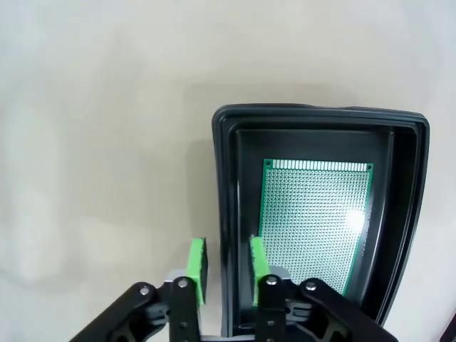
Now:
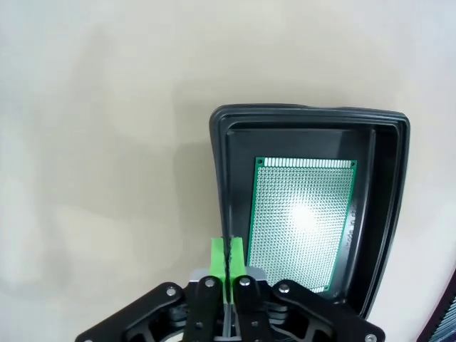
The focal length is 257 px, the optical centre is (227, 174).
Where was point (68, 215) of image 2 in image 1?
[71, 198]
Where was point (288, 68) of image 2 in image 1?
[288, 38]
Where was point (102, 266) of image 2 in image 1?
[105, 251]
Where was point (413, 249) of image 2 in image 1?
[436, 236]
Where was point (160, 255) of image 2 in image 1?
[162, 239]
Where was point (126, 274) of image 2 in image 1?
[128, 260]
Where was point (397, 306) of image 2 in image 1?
[420, 301]
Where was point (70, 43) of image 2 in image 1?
[72, 30]
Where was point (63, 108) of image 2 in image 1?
[66, 92]
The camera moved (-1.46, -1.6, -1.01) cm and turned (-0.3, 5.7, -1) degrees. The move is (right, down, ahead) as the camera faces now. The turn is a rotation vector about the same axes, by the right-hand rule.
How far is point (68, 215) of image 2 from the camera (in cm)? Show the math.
Same point in image 1: (71, 198)
Lens distortion: too large to triangulate
Depth by eye ≈ 16.8 cm
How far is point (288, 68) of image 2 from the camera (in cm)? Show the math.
Same point in image 1: (288, 38)
Lens distortion: too large to triangulate
Depth by eye ≈ 15.7 cm
